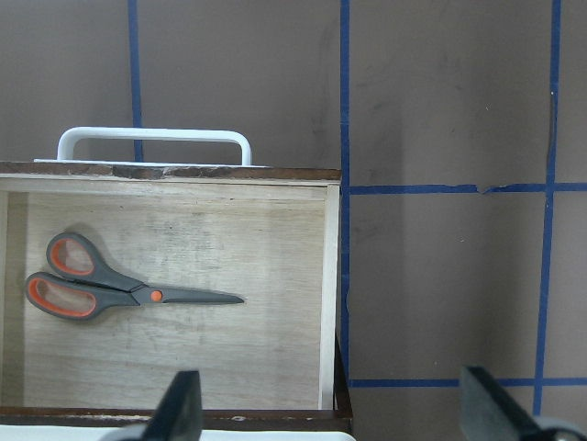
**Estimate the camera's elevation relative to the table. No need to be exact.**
0.51 meters

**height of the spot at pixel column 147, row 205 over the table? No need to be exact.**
0.11 meters

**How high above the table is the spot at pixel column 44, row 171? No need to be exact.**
0.18 meters

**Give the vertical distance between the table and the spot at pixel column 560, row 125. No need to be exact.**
0.00 meters

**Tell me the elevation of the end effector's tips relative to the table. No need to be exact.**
0.35 meters

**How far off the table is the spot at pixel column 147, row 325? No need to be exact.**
0.12 meters

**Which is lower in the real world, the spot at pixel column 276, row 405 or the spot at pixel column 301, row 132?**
The spot at pixel column 301, row 132

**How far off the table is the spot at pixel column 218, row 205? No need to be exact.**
0.12 meters

